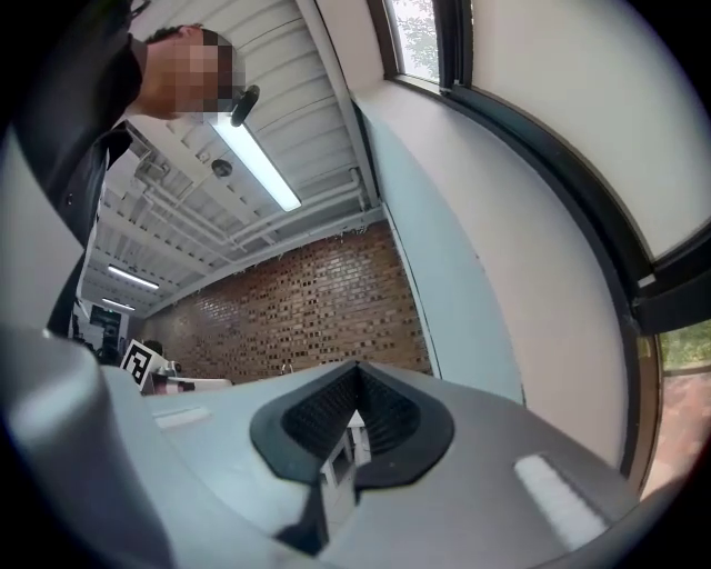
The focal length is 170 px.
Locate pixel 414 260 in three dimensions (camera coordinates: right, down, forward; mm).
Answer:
(341, -112, 1005)

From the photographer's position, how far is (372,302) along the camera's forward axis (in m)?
1.663

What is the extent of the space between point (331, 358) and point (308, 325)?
445 millimetres

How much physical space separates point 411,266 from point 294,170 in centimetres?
165.7

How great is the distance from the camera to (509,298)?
19.6 centimetres

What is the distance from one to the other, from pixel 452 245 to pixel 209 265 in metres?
4.066

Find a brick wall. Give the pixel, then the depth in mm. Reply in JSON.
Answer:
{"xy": [301, 306], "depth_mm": 1857}

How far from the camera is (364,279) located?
177.7cm

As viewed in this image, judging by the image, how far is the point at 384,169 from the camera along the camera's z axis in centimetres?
100.3

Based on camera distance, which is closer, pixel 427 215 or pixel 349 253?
pixel 427 215

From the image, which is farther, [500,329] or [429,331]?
[429,331]

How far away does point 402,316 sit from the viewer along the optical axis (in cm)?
154.0

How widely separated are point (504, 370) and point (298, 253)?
2.279m

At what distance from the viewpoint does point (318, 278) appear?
6.346 ft

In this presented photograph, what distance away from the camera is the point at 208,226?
1873 millimetres

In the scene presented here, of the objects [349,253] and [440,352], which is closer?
[440,352]

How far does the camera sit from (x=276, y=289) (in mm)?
2041

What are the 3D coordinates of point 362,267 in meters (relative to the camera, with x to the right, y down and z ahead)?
(0.033, -0.127, 1.839)
